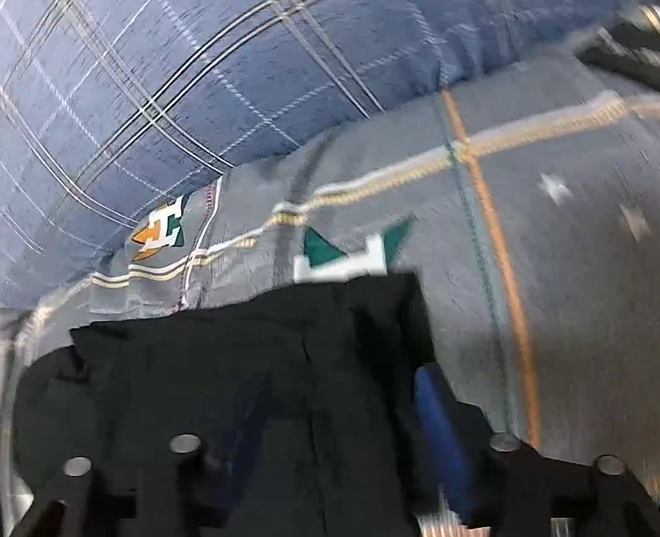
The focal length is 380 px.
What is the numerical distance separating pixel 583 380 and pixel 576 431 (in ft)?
0.07

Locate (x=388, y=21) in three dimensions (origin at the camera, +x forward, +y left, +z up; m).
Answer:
(0.247, -0.044, 0.191)

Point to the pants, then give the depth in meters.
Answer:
[188,371], 0.229 meters

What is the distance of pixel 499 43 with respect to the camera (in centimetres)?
25.5

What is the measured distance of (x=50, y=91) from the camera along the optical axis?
284 millimetres

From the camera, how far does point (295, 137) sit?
33.4 cm

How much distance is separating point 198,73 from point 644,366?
36.3 centimetres

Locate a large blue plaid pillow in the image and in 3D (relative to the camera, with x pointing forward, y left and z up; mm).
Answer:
[221, 33], at (254, 88, 188)

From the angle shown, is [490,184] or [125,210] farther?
[125,210]

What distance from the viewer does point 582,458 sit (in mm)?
119

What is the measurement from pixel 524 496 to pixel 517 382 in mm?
99

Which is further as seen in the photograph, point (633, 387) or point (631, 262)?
point (631, 262)

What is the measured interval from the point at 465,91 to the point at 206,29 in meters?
0.21

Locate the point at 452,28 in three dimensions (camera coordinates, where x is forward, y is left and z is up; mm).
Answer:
(249, -97, 193)

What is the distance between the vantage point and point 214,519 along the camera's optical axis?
0.224 ft

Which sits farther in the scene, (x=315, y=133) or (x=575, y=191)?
(x=315, y=133)

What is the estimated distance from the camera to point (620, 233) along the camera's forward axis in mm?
148

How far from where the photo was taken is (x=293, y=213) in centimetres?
26.6

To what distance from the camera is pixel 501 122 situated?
0.22 m
